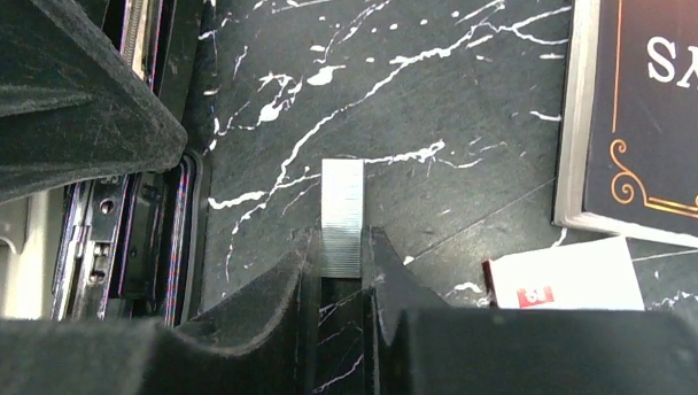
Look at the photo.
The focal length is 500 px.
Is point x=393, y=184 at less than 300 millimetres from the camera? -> yes
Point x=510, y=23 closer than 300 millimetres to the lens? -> yes
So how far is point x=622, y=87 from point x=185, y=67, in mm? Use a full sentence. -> The 3D distance between point x=622, y=87 and point x=185, y=67 comes to 137 millimetres.
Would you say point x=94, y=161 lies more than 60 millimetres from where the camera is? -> yes
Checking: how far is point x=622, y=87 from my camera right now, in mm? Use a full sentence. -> The distance between the lens and point x=622, y=87 is 134 millimetres.
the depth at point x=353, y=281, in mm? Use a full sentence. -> From the look of it, point x=353, y=281 is 157 millimetres from the camera.
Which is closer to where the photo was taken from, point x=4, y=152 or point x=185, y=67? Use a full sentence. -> The nearer to the camera, of point x=4, y=152 and point x=185, y=67, is point x=4, y=152.
